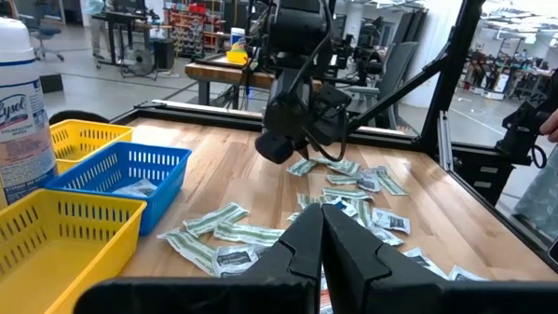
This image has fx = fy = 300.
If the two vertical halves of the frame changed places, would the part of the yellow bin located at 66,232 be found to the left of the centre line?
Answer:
No.
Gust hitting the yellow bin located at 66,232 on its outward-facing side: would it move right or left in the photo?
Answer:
Right.
